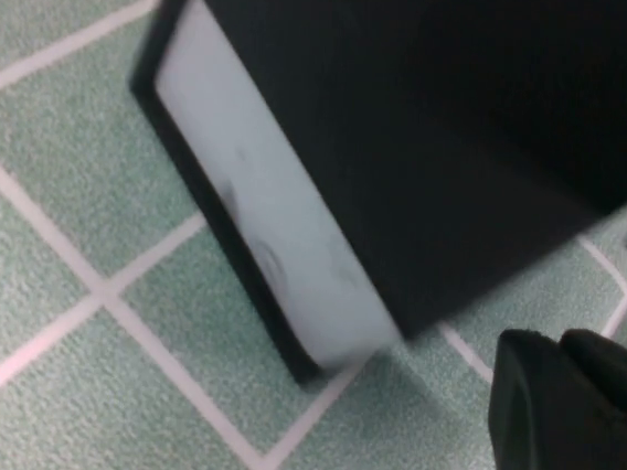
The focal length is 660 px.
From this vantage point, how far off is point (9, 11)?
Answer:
around 123 mm
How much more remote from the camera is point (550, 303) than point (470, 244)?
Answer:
around 58 mm
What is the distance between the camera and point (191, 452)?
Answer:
around 109 mm
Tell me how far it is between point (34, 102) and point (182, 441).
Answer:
around 65 mm
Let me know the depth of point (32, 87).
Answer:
around 119 mm
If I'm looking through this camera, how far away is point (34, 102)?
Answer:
around 119 mm
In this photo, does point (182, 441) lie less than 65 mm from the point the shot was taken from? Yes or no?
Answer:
no
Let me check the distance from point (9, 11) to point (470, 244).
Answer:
around 93 mm
